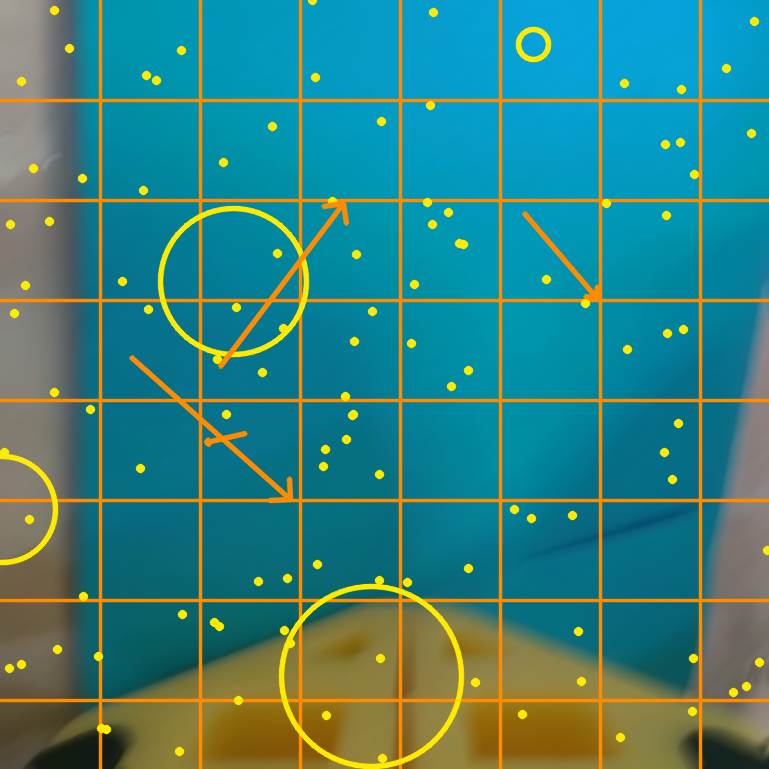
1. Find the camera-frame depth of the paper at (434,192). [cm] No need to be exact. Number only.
8
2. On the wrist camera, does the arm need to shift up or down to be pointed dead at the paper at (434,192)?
up
